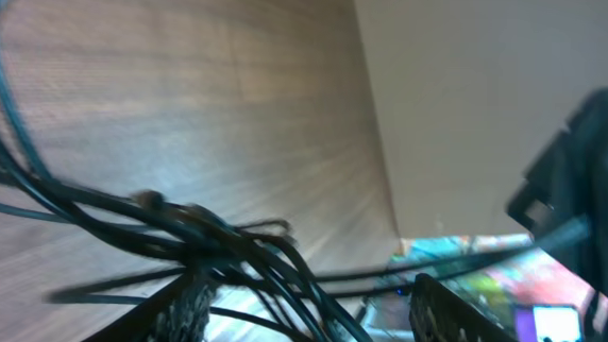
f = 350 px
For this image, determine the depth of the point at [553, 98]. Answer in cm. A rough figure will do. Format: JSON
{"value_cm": 66}
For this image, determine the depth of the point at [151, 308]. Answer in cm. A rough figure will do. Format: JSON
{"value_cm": 7}
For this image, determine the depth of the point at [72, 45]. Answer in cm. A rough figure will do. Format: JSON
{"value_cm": 27}
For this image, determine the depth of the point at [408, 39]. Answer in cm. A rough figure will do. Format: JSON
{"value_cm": 77}
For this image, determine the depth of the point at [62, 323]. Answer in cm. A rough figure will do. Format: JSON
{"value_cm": 24}
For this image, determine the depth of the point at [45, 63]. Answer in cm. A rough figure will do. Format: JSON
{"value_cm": 25}
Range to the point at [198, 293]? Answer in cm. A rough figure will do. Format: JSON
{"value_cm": 9}
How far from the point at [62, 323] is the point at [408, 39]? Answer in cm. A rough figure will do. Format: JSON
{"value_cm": 78}
